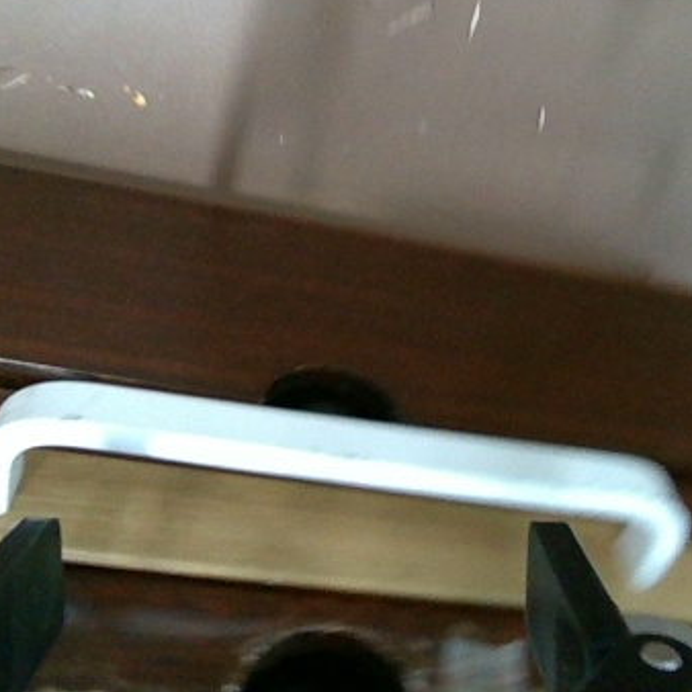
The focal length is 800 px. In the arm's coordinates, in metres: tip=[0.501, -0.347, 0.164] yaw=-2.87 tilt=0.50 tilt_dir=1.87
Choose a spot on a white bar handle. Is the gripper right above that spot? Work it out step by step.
White bar handle: at (383, 457)
Spot straight below the gripper: (308, 157)
Error right in the image ≈ 0.019 m
Error up in the image ≈ 0.006 m (measured parallel to the ground, though from here the point appears below the landing spot)
Image right, in the arm's axes = (cos(yaw), sin(yaw)) = (cos(-2.87), sin(-2.87)) = (-0.963, -0.268)
Image up, in the arm's axes = (-sin(yaw), cos(yaw)) = (0.268, -0.963)
Move = error right × image right + error up × image up = 0.019 × (-0.963, -0.268) + 0.006 × (0.268, -0.963) = (-0.017, -0.011) m
New position = tip + move = (0.501, -0.347) + (-0.017, -0.011) = (0.484, -0.358) m
Length of the move = √((-0.017)² + (-0.011)²) = 0.02025 m
Lined up (within 0.02 m)? 0.02025 ≥ 0.02, so no
